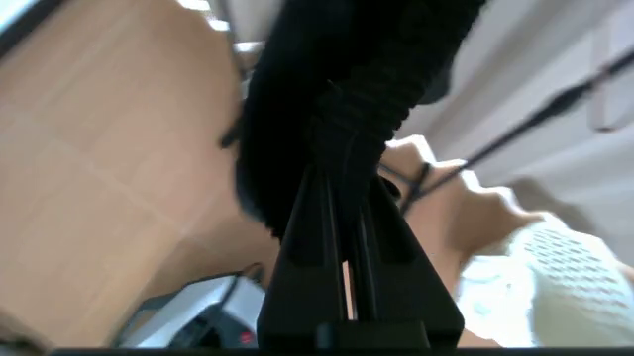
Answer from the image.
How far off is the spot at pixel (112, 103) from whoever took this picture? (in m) 1.321 metres
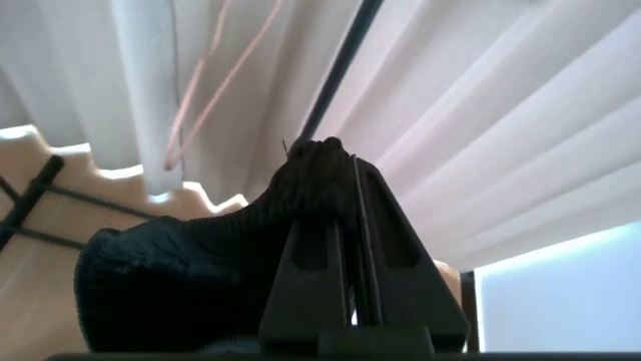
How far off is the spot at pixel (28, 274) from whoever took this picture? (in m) 1.004 metres
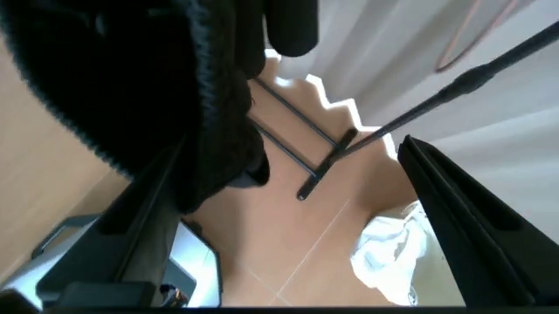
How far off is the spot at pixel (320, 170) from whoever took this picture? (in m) 1.215 metres
